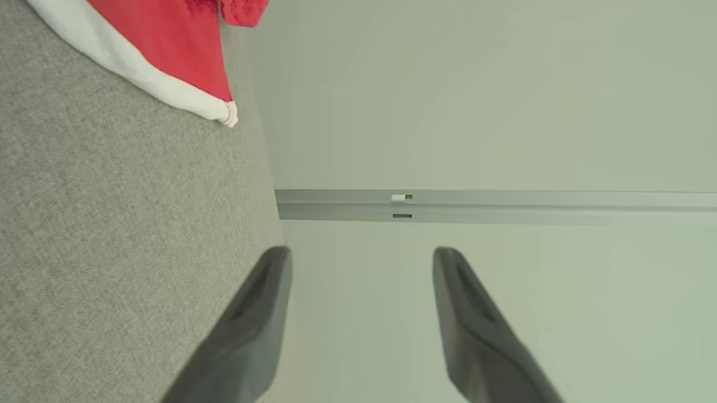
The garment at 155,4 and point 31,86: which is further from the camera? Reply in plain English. The garment at 155,4 is further away.
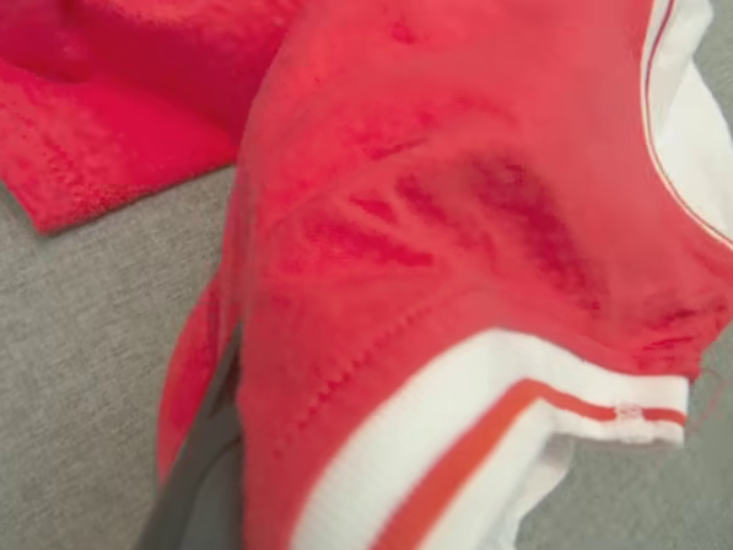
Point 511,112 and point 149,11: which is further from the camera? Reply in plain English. Point 149,11 is further away.
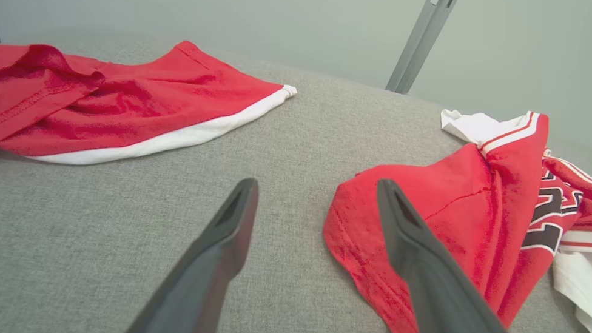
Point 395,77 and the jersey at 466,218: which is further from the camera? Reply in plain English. Point 395,77 is further away.
